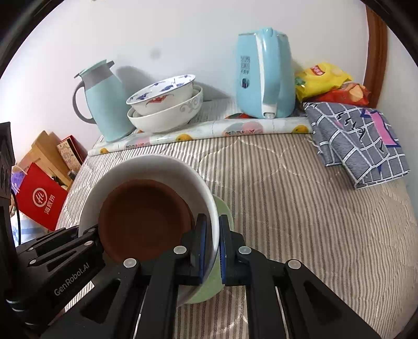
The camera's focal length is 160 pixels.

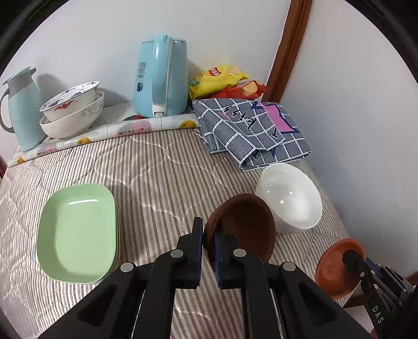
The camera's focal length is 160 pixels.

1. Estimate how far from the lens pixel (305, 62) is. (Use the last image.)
About 366 millimetres.
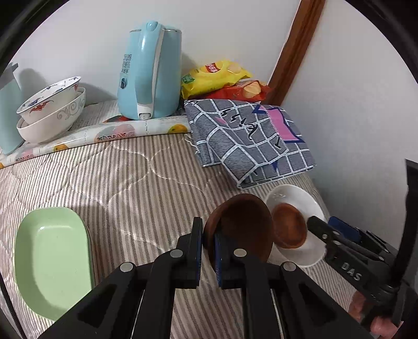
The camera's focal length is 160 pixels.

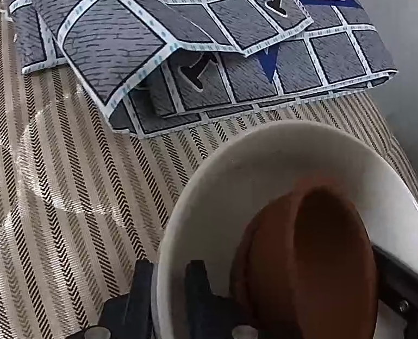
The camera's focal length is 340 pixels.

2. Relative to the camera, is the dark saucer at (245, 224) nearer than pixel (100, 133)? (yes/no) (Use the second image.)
Yes.
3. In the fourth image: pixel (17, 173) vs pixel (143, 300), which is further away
Pixel (17, 173).
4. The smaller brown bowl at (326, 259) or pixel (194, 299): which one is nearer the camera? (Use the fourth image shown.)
Pixel (194, 299).
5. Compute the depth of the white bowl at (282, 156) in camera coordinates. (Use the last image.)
About 127 millimetres.
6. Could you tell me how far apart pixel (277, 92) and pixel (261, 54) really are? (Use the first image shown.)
About 75 millimetres.
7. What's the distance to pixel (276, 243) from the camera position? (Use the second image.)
About 229 millimetres.
